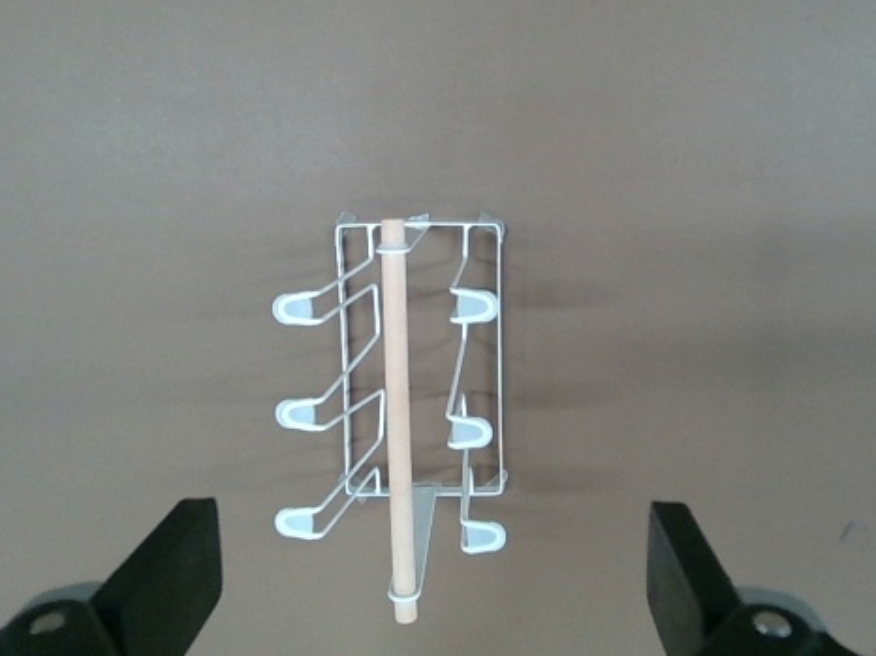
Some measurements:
Input: How should I move, left or right, to get my gripper in line with the wooden dowel?
Output: left
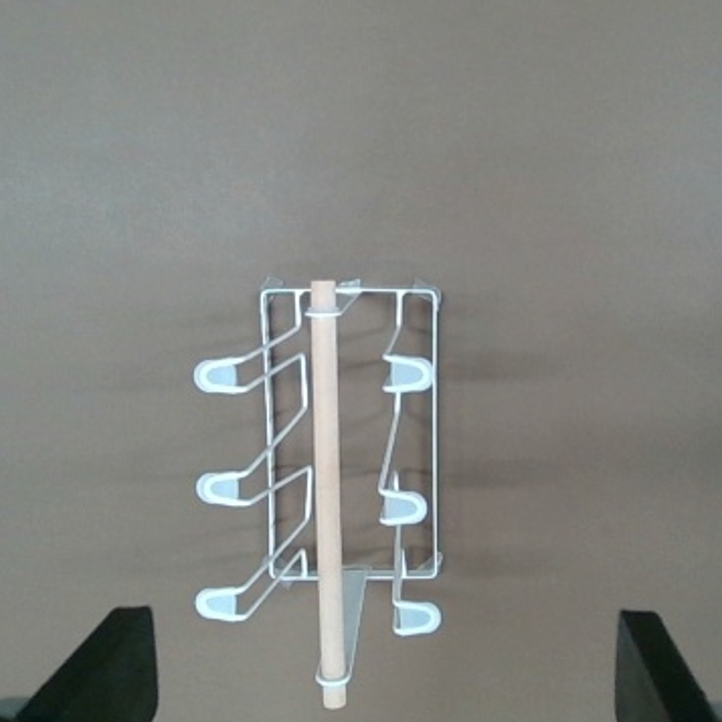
Input: How should I move, left or right, to get my gripper in line with the wooden dowel?
Output: left
